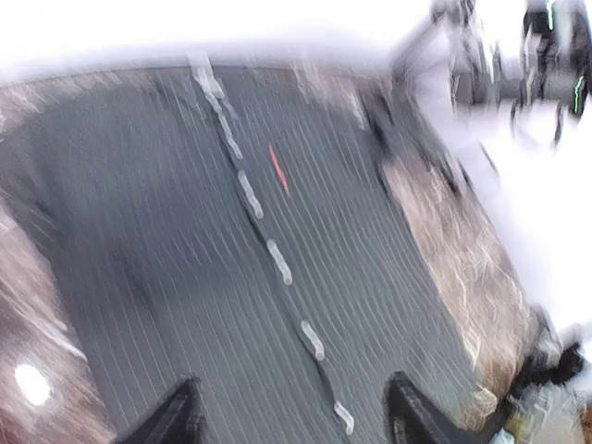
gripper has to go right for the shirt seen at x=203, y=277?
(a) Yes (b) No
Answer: (b)
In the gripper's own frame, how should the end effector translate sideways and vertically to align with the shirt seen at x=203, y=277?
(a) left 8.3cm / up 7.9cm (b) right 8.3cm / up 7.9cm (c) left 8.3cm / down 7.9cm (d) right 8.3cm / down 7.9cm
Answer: (c)
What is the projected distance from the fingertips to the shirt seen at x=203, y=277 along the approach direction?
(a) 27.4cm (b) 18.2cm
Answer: (b)
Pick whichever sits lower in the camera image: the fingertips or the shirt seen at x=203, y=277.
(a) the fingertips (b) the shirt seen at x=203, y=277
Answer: (a)
